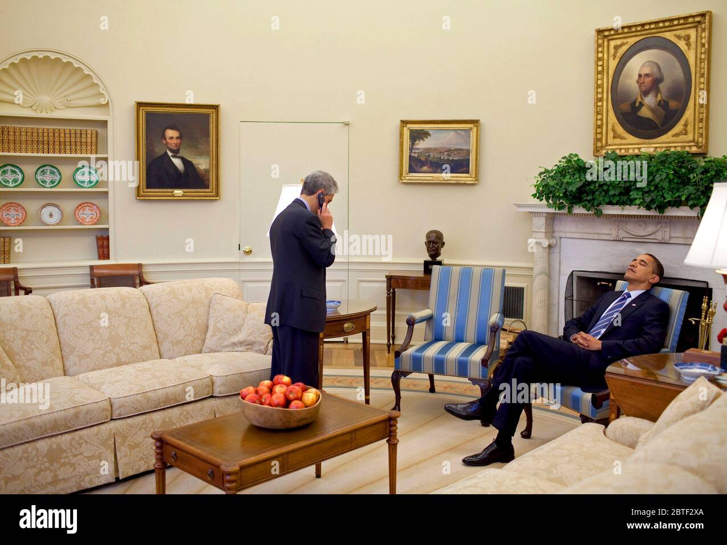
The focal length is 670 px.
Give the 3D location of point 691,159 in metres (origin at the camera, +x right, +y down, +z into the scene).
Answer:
(2.67, -0.92, 5.48)

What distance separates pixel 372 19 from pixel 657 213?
137 inches

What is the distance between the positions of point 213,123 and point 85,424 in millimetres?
4237

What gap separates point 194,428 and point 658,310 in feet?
9.40

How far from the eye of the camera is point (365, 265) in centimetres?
726

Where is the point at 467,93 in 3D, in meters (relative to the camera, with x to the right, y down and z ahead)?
(1.08, -1.85, 6.95)

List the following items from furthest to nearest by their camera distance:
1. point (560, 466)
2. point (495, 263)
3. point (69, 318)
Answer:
point (495, 263) → point (69, 318) → point (560, 466)

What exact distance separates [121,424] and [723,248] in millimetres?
3205

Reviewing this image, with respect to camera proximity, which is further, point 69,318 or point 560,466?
point 69,318

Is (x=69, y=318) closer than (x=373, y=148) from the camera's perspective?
Yes

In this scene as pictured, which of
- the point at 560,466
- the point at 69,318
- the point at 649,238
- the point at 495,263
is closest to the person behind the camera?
the point at 560,466

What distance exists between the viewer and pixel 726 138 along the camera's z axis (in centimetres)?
575

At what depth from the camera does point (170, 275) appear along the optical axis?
7.08 meters

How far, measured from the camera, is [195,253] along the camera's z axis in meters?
7.17

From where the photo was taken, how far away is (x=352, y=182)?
23.7ft

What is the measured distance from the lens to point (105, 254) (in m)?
7.01

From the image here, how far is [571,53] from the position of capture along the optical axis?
6549 millimetres

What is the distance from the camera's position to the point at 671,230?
570 centimetres

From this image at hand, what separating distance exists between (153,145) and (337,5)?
7.90ft

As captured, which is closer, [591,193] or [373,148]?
[591,193]

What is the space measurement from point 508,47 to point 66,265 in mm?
4958

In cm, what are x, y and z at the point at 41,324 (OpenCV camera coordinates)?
(-190, 31, 397)
